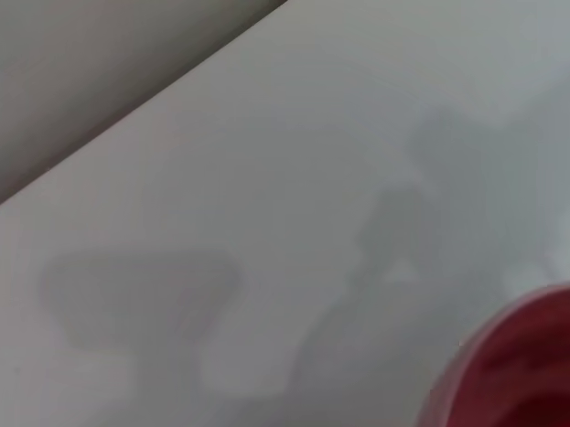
1. Measure the straight-line distance from the spot at 100,195 to the spot at 367,218. (Unit: m)
0.159 m
2. Determine the additional camera distance of the spot at 227,26 over the spot at 367,218. (Unit: m)
0.087 m
3. How far is the spot at 253,106 from me, looking through this camera? (Unit: m)
0.366 m
4. Estimate how far the spot at 227,26 lies from the spot at 427,378 in the physical scene. (Unit: m)
0.286 m
5. What's the camera's distance to the spot at 100,195? (Unit: m)
0.331 m
6. Give the depth of the spot at 61,326 relative to the camera. (Unit: m)
0.293 m
7. I'd like the distance from the camera to the spot at 427,378. (Unit: m)
0.292 m
